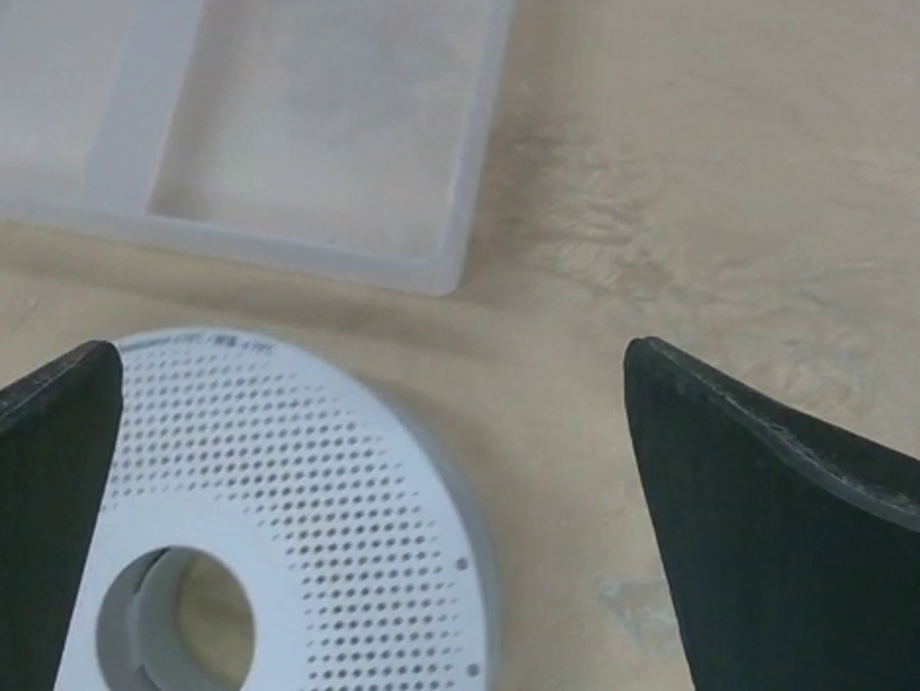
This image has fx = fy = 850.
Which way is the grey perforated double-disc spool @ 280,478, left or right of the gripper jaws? left
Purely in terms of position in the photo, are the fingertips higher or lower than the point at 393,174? lower
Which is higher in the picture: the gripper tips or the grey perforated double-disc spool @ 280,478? the gripper tips
